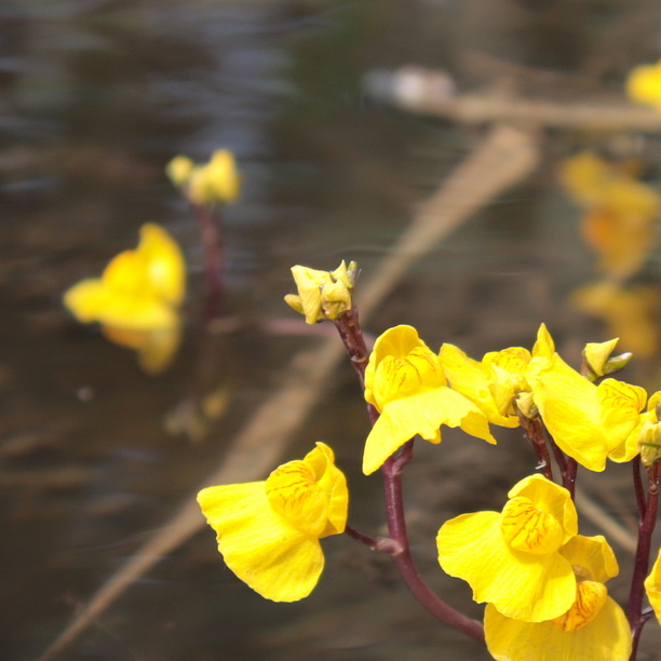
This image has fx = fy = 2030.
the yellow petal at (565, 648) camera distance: 209 millimeters
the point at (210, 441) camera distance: 303 millimeters
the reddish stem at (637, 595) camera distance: 214 millimeters
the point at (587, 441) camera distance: 204 millimeters
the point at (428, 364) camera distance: 210 millimeters
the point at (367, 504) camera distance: 282 millimeters
